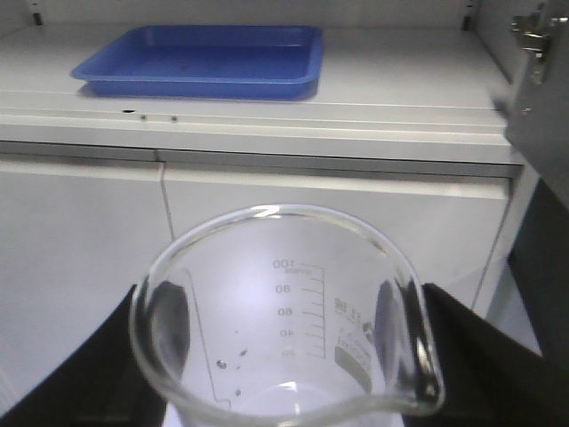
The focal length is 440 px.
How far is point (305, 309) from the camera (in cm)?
13.1
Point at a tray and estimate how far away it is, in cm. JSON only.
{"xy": [210, 61], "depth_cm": 70.4}
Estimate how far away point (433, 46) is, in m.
0.747
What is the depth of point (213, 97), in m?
0.583
